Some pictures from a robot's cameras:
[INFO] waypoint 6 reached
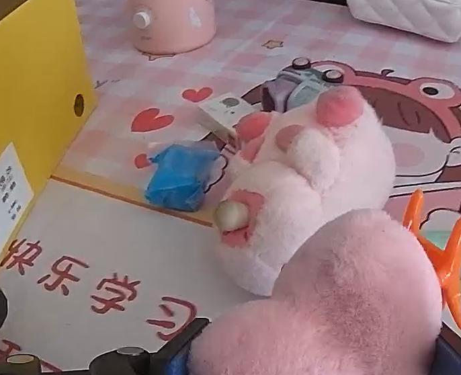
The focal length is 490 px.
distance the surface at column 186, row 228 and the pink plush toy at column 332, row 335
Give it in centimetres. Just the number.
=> 19.0
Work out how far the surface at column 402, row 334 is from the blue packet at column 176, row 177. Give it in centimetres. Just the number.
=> 20.4
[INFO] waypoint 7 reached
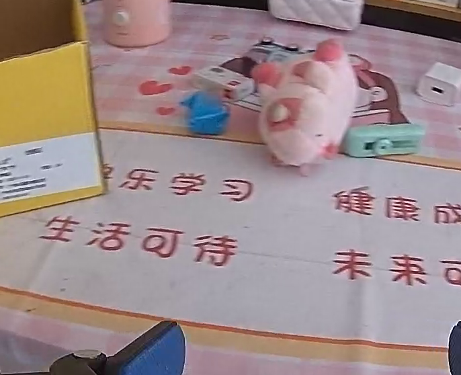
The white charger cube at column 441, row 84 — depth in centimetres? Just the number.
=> 48.2
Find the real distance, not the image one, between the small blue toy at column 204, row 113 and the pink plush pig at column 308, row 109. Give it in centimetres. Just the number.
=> 9.8
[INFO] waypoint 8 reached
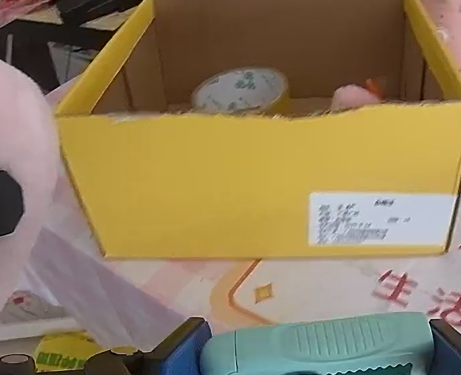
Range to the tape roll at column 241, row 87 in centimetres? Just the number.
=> 45.9
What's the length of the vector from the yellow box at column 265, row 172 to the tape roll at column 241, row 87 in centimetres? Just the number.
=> 19.8
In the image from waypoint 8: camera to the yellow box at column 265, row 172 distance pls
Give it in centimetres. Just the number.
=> 28.0
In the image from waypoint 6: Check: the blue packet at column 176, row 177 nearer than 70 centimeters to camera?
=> yes
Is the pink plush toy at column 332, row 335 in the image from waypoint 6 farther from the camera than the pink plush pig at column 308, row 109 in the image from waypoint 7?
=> no
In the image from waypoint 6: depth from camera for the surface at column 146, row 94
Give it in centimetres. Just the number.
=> 41.5
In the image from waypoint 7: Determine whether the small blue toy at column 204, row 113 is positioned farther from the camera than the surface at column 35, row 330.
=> yes
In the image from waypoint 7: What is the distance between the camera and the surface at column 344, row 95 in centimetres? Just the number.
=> 37.6
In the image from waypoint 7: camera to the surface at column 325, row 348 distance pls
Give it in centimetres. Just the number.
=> 25.8
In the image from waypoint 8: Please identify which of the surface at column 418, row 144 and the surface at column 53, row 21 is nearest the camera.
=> surface at column 418, row 144
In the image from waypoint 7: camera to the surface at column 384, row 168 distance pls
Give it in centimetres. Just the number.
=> 39.0
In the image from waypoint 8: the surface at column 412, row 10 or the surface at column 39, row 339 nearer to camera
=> surface at column 412, row 10
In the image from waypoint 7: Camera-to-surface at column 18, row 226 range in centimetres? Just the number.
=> 33.2
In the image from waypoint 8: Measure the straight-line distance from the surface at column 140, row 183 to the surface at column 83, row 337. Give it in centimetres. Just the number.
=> 98.2
